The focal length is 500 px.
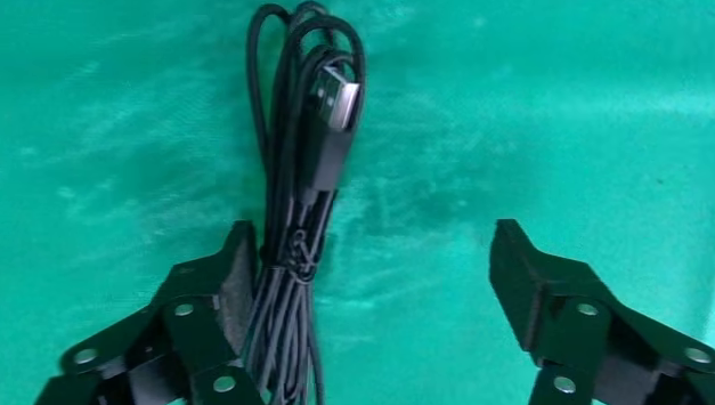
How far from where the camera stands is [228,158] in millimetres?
154

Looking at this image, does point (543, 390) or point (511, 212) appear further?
point (511, 212)

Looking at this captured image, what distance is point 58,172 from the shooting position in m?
0.14

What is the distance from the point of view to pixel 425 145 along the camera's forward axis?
15.6 cm

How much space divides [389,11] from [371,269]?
79mm

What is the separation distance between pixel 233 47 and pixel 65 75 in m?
0.05

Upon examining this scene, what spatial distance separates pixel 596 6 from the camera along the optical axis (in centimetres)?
15.0

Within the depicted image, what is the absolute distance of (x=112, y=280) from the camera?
15.6 cm

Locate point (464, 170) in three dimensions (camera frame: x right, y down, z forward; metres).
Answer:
(0.034, -0.010, 0.159)

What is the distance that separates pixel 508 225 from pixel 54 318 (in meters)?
0.15

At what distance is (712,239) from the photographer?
0.573ft

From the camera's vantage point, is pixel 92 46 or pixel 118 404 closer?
pixel 118 404

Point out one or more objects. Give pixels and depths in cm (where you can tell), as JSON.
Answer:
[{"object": "flat USB plug", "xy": [338, 105], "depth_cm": 13.7}, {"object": "thin bundled cable", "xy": [298, 208]}]

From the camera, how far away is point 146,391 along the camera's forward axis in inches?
4.03

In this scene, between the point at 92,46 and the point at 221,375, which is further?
the point at 92,46

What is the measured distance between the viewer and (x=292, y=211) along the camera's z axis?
14.9 centimetres

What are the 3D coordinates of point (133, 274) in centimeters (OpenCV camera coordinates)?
(-7.2, 2.3, 15.7)
